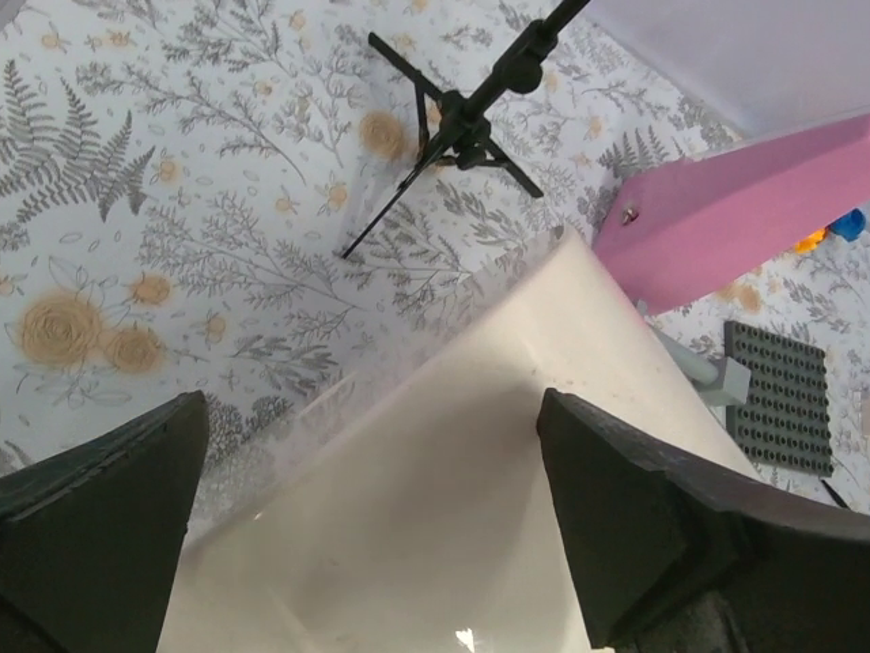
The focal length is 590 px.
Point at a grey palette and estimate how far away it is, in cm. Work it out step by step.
Pixel: (776, 427)
Opposite edges: (776, 335), (780, 465)
Span in the image = √((780 − 776)² + (465 − 335)²) = 130 px
Physical span ≈ 12.4 cm
Depth = focal length × physical span / span in the image = 590 × 12.4 / 130 = 56.3 cm
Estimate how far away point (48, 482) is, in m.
0.084
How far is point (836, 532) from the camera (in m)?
0.061
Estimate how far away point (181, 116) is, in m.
0.392
